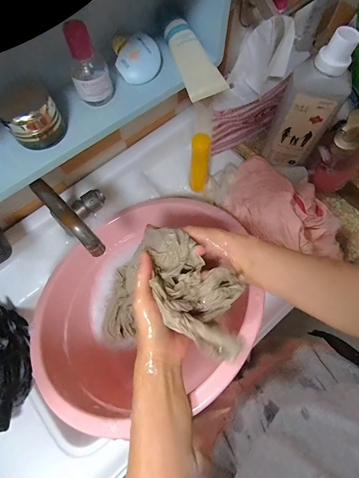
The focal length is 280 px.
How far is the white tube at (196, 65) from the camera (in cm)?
41.0
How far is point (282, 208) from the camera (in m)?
0.509
